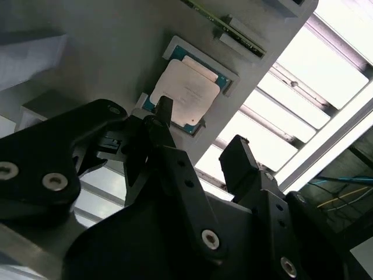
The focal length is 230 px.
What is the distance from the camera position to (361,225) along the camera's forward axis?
4.414 ft

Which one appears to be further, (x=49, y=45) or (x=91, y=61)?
(x=91, y=61)

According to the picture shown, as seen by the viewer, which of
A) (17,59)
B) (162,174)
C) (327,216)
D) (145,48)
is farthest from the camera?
(327,216)

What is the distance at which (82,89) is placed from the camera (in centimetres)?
18.7

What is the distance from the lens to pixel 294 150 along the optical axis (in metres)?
0.22

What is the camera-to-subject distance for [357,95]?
0.636 ft

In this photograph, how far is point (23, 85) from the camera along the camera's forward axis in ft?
0.61

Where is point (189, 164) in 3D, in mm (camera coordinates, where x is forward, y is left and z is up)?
(89, -1, -10)

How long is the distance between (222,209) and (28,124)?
15.5 cm

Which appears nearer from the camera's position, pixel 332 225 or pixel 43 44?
pixel 43 44

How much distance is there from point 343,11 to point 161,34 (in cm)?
13.3

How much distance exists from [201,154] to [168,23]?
11.4 centimetres

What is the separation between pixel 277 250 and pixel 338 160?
1.35 m

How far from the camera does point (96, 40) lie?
6.68 inches

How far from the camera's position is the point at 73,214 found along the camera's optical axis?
2.54 inches

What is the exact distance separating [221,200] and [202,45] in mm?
123

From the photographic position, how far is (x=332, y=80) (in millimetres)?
189

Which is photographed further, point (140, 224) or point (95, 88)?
point (95, 88)

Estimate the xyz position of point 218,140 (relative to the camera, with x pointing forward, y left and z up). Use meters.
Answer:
(0.215, -0.030, -0.001)

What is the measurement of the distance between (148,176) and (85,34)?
0.13 m

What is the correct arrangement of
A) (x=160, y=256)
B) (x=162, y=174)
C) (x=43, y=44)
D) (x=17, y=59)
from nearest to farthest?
(x=160, y=256), (x=162, y=174), (x=17, y=59), (x=43, y=44)

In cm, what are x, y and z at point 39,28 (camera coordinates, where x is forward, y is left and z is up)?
(16.6, 10.7, 8.0)

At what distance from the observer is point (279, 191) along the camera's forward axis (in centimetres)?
11.3
